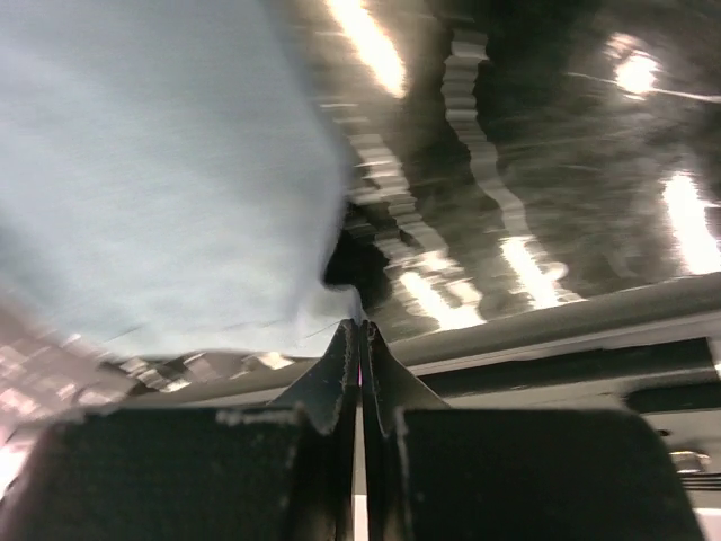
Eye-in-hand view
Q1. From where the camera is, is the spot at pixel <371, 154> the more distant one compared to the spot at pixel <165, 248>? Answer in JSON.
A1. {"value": false}

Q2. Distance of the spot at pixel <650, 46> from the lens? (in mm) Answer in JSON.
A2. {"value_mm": 85}

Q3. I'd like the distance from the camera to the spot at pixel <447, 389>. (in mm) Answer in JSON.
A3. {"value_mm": 201}

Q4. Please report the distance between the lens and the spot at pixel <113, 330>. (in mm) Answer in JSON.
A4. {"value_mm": 231}

